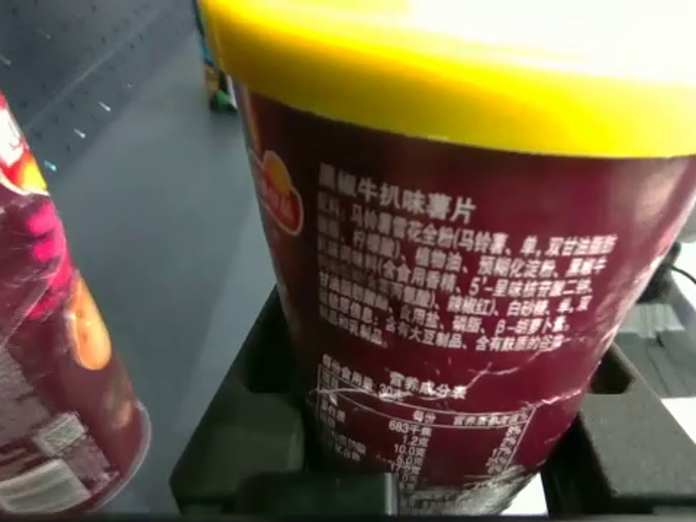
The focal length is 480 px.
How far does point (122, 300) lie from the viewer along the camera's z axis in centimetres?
30.9

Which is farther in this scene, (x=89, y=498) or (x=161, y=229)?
(x=161, y=229)

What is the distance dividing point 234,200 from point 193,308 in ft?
0.376

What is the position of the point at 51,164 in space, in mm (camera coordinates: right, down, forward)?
(-270, -88, 454)

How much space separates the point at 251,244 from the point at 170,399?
123 mm

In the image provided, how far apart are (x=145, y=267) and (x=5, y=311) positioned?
0.640ft

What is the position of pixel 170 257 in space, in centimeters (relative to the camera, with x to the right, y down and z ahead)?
(-12.2, -0.2, 33.8)

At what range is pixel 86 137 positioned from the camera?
480 millimetres

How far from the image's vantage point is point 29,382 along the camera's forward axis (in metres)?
0.156

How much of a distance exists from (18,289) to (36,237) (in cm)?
1.6

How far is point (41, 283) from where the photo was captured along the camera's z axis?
0.481 feet

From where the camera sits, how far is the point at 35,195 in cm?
13.5

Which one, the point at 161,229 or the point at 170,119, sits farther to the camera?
the point at 170,119

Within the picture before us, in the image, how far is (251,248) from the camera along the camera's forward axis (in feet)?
1.100

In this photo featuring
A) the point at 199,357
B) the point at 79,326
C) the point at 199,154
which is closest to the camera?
the point at 79,326

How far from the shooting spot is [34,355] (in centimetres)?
15.4

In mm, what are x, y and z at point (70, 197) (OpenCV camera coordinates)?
(-229, -52, 411)

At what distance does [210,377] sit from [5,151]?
161mm

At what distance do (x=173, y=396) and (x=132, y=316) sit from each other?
7.1 cm

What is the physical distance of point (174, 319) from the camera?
0.960 ft

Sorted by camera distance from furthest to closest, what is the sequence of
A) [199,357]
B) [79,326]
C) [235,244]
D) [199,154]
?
[199,154], [235,244], [199,357], [79,326]

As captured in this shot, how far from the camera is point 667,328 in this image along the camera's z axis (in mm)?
483

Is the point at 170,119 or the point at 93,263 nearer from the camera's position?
the point at 93,263
